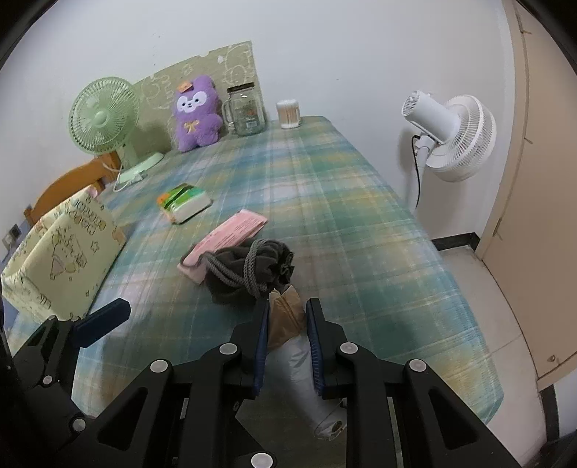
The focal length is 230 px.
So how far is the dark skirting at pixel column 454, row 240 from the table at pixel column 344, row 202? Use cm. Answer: 114.2
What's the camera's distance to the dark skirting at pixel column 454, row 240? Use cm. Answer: 99.7
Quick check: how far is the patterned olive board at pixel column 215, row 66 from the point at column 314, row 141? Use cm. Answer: 41.3
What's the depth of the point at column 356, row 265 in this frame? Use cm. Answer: 16.7
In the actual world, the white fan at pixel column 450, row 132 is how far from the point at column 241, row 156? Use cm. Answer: 53.5
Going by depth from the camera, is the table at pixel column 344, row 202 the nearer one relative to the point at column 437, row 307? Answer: No.
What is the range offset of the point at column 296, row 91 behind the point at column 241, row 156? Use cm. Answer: 16.2
